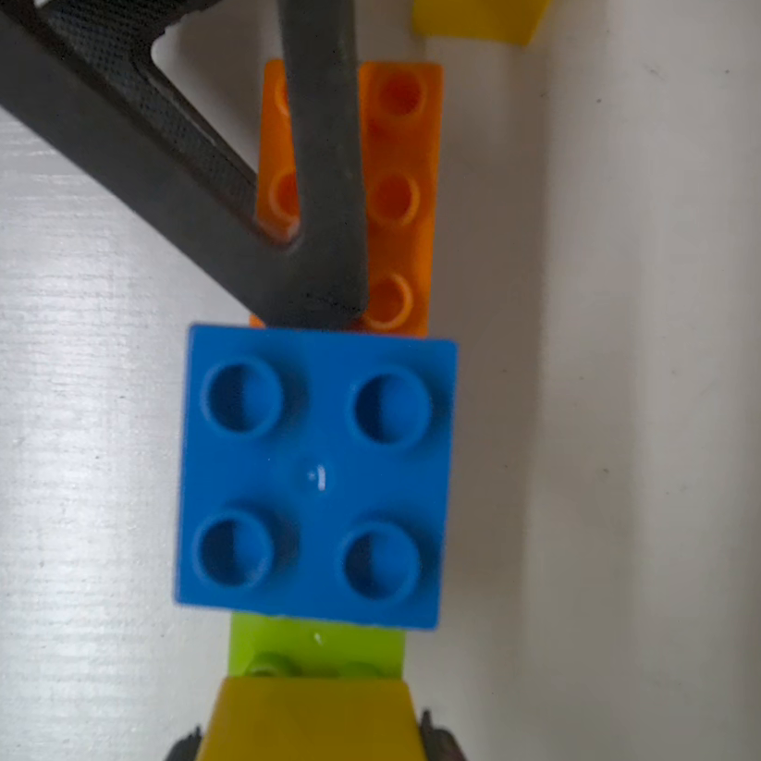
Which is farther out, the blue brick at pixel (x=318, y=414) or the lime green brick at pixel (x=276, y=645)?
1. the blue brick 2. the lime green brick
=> 2
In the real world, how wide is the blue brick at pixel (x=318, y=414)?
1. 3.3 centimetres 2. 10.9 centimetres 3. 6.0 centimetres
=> 1
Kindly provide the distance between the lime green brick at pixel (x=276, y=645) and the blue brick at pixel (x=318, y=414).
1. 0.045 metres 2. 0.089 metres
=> 1
